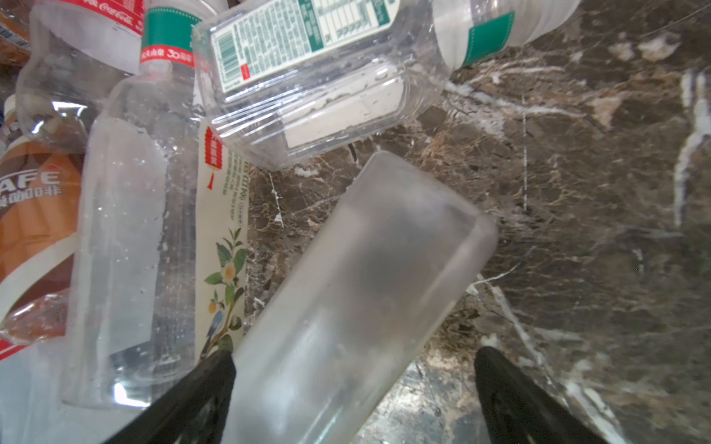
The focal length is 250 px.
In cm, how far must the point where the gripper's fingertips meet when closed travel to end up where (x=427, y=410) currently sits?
7.0

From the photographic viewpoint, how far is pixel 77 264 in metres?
0.106

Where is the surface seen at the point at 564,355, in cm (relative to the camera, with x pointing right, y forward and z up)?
(10.2, 12.1, -6.2)

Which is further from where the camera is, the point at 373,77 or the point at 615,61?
the point at 615,61

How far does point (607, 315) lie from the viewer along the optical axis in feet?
0.390

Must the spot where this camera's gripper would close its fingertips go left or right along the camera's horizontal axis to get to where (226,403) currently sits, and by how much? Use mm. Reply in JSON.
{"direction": "left", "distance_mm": 46}

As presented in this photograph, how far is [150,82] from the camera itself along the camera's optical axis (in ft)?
0.394

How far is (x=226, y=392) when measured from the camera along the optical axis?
0.092 m

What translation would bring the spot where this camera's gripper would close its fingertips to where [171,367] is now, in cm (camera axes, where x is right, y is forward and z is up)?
(-7.5, 0.9, -0.7)

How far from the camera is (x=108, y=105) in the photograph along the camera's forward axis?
0.381ft

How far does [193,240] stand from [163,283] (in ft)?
0.064

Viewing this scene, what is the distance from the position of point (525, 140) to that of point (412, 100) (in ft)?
0.215

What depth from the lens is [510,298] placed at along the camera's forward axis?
128 mm

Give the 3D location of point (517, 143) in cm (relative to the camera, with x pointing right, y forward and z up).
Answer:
(8.7, 13.2, 3.8)

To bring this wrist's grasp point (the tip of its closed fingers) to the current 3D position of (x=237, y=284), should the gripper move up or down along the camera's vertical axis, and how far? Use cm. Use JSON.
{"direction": "up", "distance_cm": 1.8}

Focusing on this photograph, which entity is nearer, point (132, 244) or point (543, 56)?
point (132, 244)

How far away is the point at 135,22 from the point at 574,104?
0.796 ft

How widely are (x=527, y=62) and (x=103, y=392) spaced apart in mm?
247

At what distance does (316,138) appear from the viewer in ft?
0.402

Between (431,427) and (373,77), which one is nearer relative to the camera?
(373,77)

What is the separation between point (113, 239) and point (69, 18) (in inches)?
4.59

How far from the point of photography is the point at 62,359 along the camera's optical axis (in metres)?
0.102

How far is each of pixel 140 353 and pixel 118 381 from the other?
14mm

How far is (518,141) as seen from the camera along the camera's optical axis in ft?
0.434

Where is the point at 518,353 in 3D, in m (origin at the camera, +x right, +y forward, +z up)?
(0.083, 0.125, -0.063)
